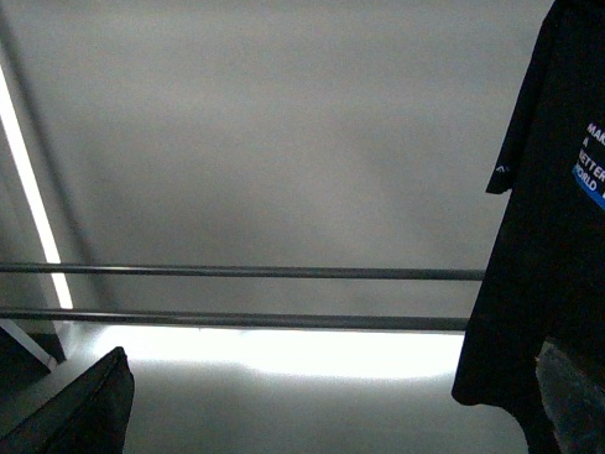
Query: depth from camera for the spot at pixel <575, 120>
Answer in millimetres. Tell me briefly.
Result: Its depth is about 670 millimeters.
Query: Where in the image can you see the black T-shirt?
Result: <592, 227>
